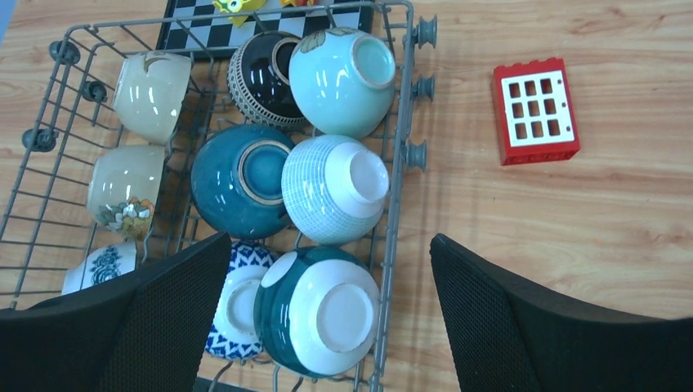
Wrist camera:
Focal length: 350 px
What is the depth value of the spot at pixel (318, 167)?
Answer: 30.5 centimetres.
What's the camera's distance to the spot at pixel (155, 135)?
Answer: 40.5 centimetres.
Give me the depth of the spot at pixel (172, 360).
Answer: 9.9 centimetres.
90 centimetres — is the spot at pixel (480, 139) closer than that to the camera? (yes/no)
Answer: Yes.
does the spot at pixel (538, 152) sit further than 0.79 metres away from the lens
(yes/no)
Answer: No.
